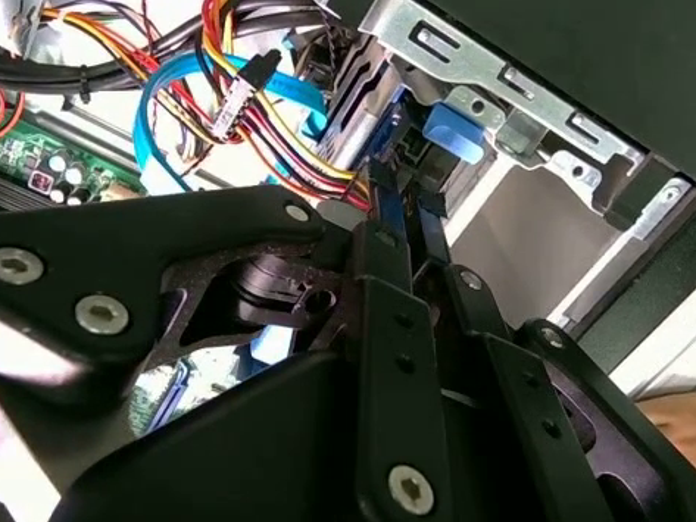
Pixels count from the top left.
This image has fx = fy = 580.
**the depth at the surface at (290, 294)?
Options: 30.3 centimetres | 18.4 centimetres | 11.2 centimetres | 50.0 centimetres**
11.2 centimetres

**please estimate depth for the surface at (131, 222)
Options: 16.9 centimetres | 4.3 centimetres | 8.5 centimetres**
8.5 centimetres

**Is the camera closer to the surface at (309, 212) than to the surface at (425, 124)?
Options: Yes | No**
Yes

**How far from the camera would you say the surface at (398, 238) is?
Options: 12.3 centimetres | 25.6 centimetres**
12.3 centimetres

